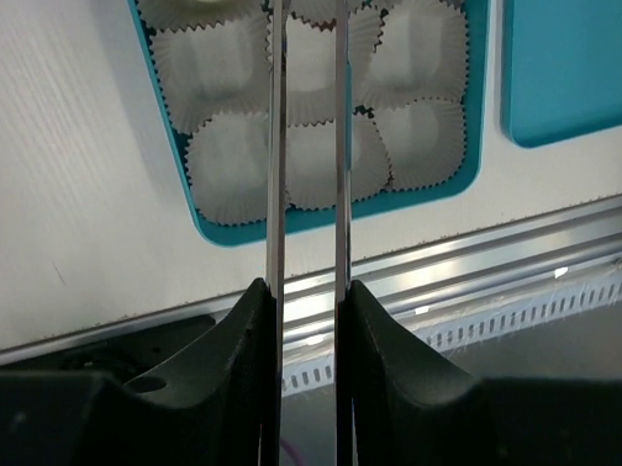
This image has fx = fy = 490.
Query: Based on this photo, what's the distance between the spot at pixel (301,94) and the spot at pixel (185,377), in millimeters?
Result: 261 mm
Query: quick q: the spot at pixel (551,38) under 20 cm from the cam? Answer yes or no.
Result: no
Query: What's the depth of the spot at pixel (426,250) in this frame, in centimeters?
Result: 40.7 cm
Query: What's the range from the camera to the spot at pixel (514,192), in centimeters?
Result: 39.7 cm
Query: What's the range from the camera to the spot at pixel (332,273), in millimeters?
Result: 399 mm
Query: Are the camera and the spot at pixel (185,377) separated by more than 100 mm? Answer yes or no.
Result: no
